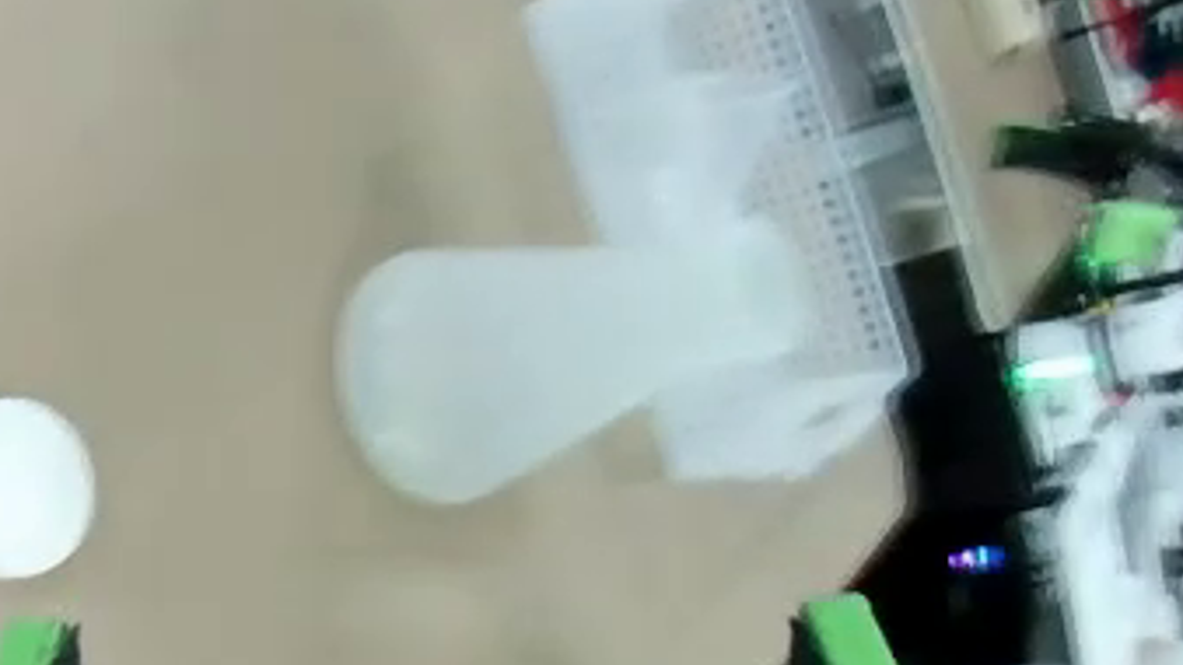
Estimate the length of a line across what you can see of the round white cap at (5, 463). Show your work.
True span ≈ 5.3 cm
Endpoints: (5, 400), (5, 579)
Apparent span = 579 − 400 = 179 px
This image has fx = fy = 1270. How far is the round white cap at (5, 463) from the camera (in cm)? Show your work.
Distance = focal length × true span ÷ apparent span = 1270 × 5.3 ÷ 179 = 37.6 cm
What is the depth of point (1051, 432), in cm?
175.7
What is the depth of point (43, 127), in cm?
40.7
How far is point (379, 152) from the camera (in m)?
0.54
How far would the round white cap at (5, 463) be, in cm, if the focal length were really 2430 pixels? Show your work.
Distance = focal length × true span ÷ apparent span = 2430 × 5.3 ÷ 179 = 71.9 cm
